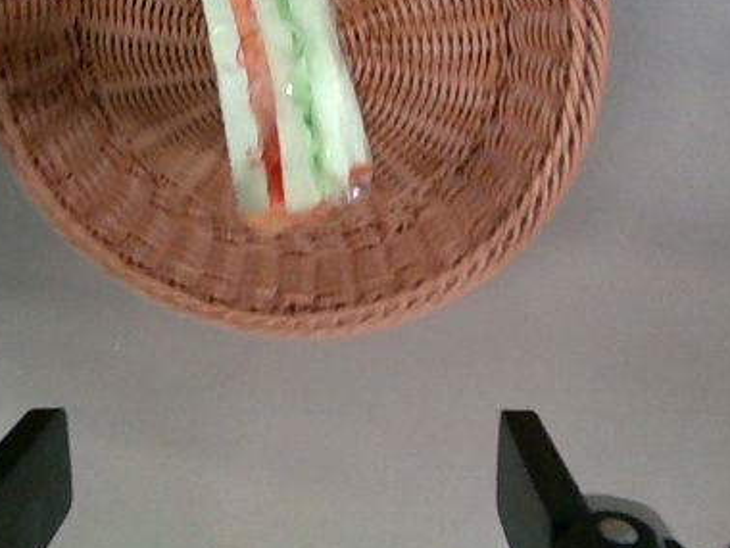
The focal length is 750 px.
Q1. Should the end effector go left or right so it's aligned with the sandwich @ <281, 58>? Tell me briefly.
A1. The answer is left.

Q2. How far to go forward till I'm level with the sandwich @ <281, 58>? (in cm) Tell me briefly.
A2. Approximately 15.1 centimetres.

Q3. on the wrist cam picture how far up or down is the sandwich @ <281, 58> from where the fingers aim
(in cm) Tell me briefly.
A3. Nudge it 7.8 centimetres up.

